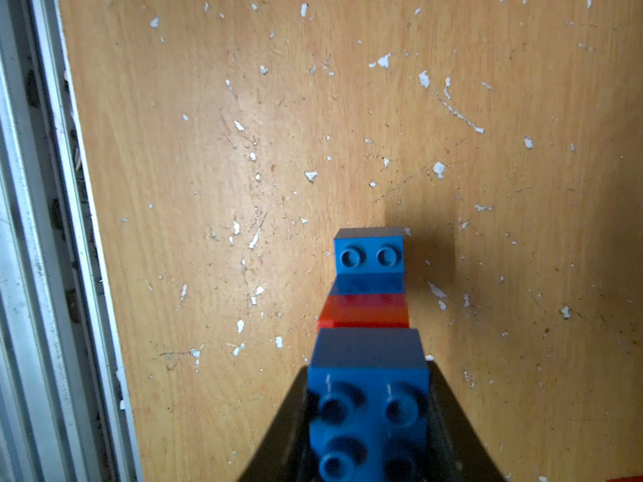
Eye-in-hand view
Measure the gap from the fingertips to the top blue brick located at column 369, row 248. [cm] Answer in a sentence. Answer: Distance is 5.0 centimeters.
